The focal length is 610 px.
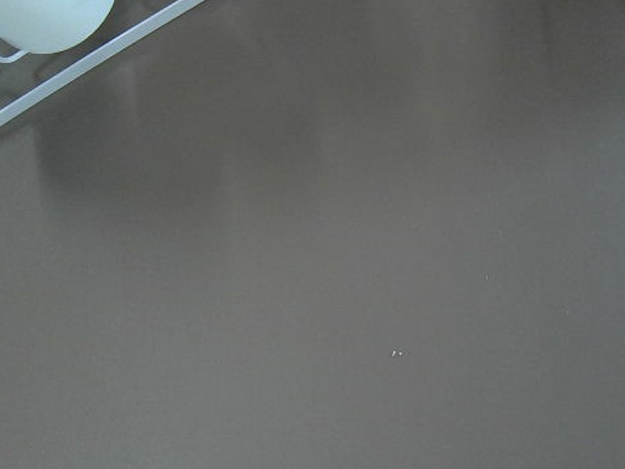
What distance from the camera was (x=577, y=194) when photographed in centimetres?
35.5

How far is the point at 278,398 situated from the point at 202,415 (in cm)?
5.0

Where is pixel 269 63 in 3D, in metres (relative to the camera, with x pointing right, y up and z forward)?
(-0.027, 0.107, 0.383)

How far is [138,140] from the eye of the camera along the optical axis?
0.39 metres

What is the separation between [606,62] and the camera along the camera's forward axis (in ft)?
1.16

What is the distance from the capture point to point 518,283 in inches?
14.16

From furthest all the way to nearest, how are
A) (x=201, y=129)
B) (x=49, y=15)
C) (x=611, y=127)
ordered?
1. (x=201, y=129)
2. (x=611, y=127)
3. (x=49, y=15)

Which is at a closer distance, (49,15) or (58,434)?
(49,15)

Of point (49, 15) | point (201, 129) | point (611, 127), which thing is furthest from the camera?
point (201, 129)

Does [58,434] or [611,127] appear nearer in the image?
[611,127]

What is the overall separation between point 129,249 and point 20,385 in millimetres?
114

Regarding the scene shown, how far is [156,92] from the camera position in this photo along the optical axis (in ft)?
1.29

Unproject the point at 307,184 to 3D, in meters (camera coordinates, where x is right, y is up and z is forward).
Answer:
(-0.003, 0.031, 0.379)

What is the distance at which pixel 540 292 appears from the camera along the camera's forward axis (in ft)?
1.17

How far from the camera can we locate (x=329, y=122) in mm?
377

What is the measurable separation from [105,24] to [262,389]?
0.25 m

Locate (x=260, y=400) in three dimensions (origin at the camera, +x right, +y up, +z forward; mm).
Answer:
(-32, -103, 382)

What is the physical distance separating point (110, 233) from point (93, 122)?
2.84 inches

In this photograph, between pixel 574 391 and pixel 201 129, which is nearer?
pixel 574 391

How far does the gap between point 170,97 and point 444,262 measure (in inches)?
7.89

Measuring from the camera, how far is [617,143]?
0.35m

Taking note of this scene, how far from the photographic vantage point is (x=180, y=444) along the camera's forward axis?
389mm

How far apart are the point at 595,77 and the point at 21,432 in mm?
422
